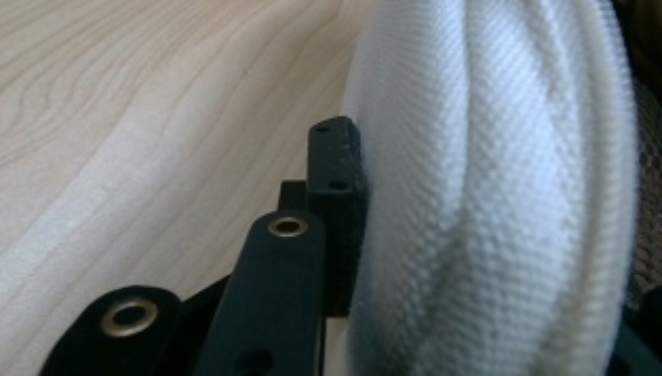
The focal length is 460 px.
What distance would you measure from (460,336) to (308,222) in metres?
0.031

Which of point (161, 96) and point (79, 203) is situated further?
point (161, 96)

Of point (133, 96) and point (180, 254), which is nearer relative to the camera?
point (180, 254)

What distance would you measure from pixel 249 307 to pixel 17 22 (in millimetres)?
180

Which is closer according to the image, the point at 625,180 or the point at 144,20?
the point at 625,180

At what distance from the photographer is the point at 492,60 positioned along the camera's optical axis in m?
0.071

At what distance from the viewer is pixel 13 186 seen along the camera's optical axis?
144mm

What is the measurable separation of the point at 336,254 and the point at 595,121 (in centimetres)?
5.0

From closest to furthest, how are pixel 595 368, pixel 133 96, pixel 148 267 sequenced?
pixel 595 368 < pixel 148 267 < pixel 133 96

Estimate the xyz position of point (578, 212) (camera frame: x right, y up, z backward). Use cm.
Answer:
(3.4, -0.3, -6.2)

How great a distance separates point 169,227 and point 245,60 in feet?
0.302

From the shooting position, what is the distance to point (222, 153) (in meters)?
0.178

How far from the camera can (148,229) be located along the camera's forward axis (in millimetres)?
152

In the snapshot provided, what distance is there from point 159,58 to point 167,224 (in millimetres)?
79

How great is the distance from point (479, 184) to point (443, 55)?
0.024 m

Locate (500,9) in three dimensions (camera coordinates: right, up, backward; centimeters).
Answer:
(2.8, 2.9, -7.3)

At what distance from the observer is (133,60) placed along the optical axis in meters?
0.187

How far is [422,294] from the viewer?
67 millimetres

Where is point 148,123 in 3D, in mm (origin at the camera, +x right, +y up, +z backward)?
(-69, 25, -173)

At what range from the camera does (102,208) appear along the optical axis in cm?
15.0

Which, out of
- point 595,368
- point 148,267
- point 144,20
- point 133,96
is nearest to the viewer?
point 595,368

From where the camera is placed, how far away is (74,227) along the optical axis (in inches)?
5.66

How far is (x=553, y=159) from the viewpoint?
64 mm
